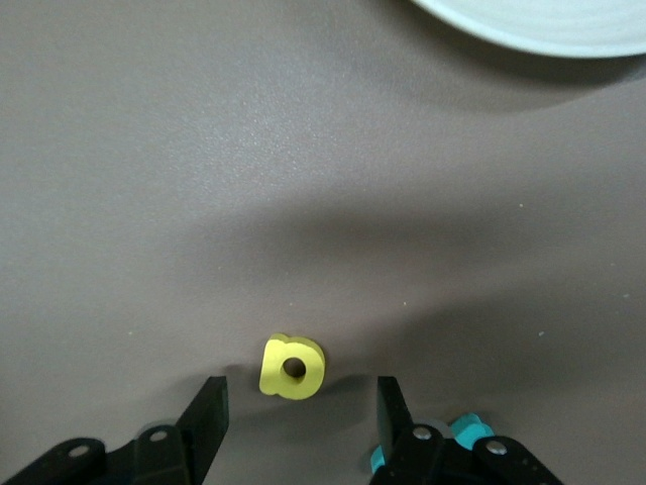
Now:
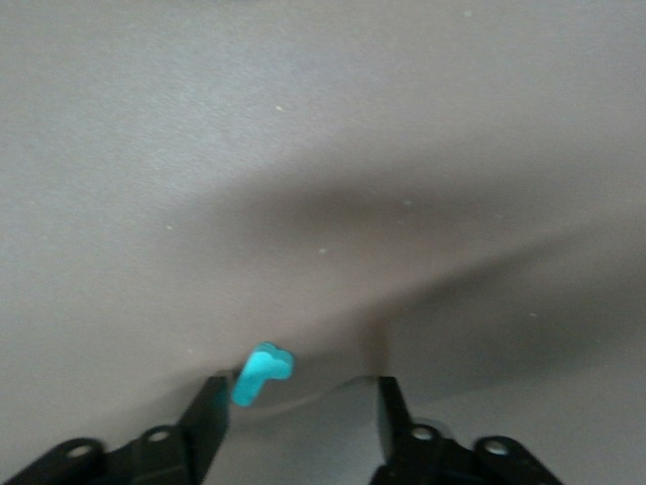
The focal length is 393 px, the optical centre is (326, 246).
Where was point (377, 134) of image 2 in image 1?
[605, 232]
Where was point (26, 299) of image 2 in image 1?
[261, 356]
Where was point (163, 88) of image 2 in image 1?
[418, 179]
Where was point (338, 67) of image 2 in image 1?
[579, 171]
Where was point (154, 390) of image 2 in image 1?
[362, 448]
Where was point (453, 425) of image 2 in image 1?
out of view
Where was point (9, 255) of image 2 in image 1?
[254, 316]
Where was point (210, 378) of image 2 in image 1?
on the gripper
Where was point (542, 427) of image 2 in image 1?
out of view
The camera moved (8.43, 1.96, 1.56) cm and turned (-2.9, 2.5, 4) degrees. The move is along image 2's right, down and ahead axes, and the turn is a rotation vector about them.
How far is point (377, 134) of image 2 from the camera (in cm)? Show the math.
Same point in image 1: (605, 232)
Lens distortion: small
Corrected for the turn = (605, 232) rotated by (2.9, -2.5, -4) degrees = (579, 194)
Disparity in x = 579 - 377 = 202 px
Pixels from centre = 579 - 326 = 253 px
Depth = (focal length * move right - pixels from centre * move ahead) / disparity = (393 * 8.43 - 253 * 1.56) / 202 = (3312.99 - 394.68) / 202 = 2918.31 / 202 = 14.4 cm
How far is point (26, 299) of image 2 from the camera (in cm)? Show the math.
Same point in image 1: (261, 356)
Lens distortion: small
Corrected for the turn = (261, 356) rotated by (2.9, -2.5, -4) degrees = (251, 340)
Disparity in x = 251 - 26 = 225 px
Pixels from centre = 251 - 326 = -75 px
Depth = (focal length * move right - pixels from centre * move ahead) / disparity = (393 * 8.43 - (-75) * 1.56) / 225 = (3312.99 - (-117)) / 225 = 3429.99 / 225 = 15.2 cm
